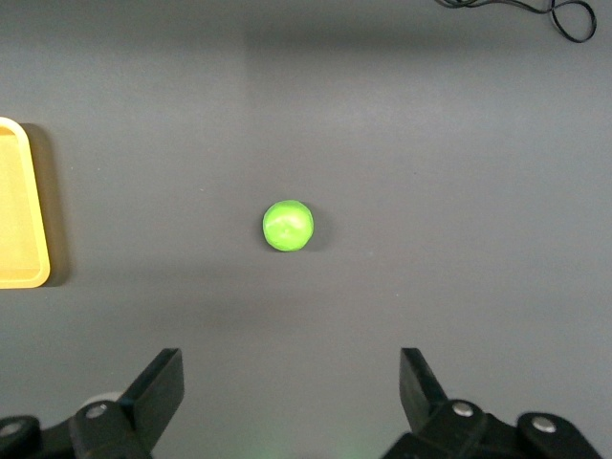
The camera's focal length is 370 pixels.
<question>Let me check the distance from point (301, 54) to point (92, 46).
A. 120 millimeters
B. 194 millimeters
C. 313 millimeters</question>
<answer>C. 313 millimeters</answer>
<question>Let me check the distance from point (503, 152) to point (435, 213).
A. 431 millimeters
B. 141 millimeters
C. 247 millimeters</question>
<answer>B. 141 millimeters</answer>
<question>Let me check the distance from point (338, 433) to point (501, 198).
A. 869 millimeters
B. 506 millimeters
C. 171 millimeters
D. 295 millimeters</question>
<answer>B. 506 millimeters</answer>
